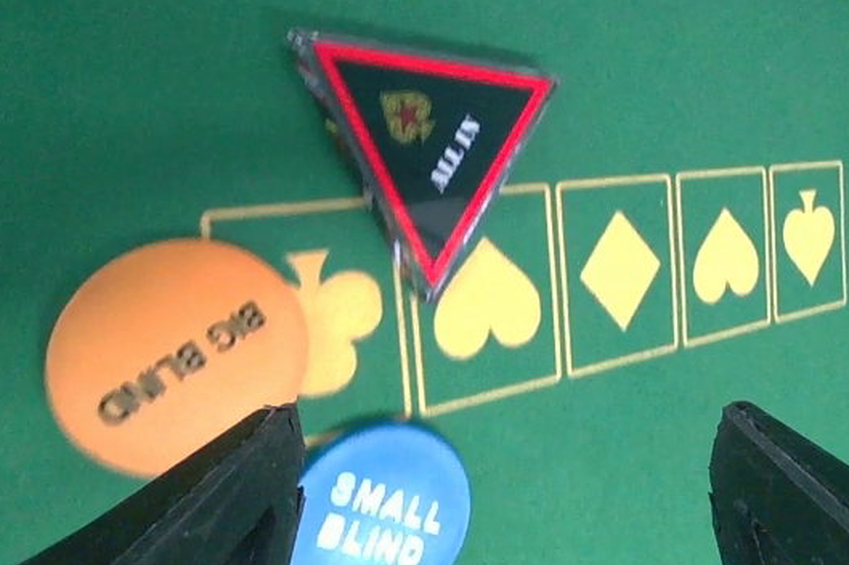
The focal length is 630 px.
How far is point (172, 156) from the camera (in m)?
0.13
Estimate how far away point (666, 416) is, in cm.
20.0
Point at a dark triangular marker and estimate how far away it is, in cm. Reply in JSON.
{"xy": [435, 126], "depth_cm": 14.7}
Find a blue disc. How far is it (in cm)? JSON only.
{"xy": [385, 509], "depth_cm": 15.0}
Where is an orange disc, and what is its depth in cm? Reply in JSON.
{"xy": [178, 341], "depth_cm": 12.8}
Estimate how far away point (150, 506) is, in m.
0.06
